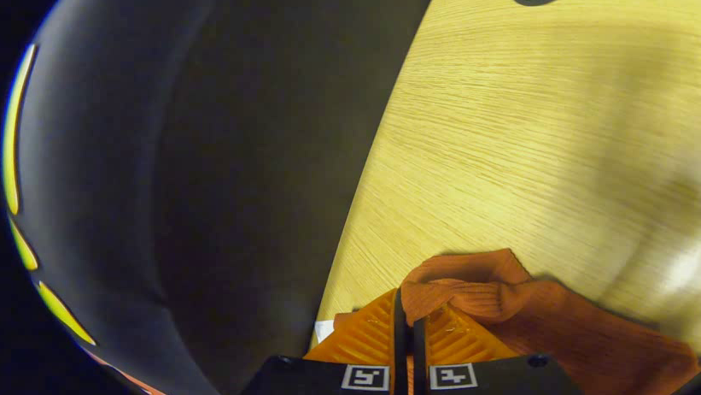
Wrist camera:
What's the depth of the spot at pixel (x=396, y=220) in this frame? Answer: around 0.245 m
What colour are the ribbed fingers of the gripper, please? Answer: Bright orange.
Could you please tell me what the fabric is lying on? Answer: The fabric is lying on a wooden surface.
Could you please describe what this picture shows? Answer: A gripper with ribbed fingers is at a piece of rust-orange knitted fabric on a pale wooden surface, with a large dark surface to the left.
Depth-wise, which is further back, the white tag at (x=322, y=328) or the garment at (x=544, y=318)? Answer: the white tag
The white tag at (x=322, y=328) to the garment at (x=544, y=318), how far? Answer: around 0.307 m
